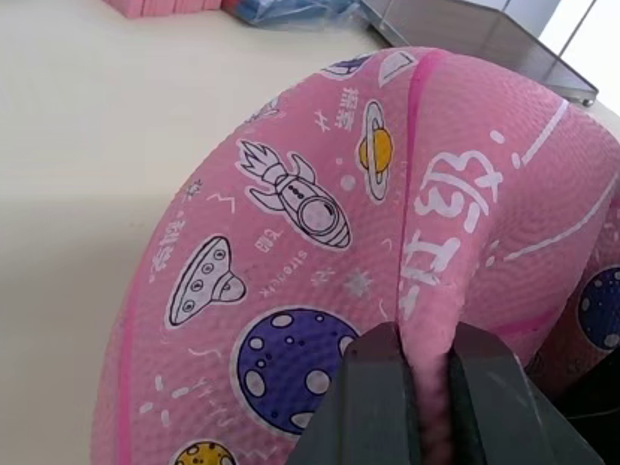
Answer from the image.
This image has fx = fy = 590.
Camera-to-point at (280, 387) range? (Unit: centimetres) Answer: From the viewpoint of this photo, the point at (280, 387) is 10.8 centimeters away.
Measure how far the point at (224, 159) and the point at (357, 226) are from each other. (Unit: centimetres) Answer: The 3D distance between the point at (224, 159) and the point at (357, 226) comes to 3.9 centimeters.
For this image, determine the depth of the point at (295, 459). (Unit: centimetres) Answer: Relative to the camera, the point at (295, 459) sits at a depth of 6.7 centimeters.
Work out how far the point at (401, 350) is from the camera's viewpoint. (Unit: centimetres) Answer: Seen from the camera, the point at (401, 350) lies at a depth of 8.0 centimeters.
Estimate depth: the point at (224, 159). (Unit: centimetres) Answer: From the lens, the point at (224, 159) is about 14.1 centimeters away.
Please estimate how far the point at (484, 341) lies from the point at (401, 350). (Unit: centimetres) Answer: The estimated distance from the point at (401, 350) to the point at (484, 341) is 1.2 centimeters.
